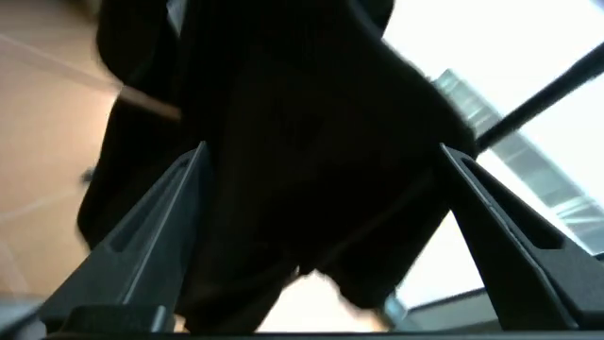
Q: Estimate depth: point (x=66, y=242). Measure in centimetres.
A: 97.2cm
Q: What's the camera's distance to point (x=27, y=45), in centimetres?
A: 126.8cm
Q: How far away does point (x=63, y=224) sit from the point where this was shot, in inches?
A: 39.1in
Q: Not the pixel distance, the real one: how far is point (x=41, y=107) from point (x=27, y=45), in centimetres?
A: 33.5cm
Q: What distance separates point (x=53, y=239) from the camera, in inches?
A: 37.7in
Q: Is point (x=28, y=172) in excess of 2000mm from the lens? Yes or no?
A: no
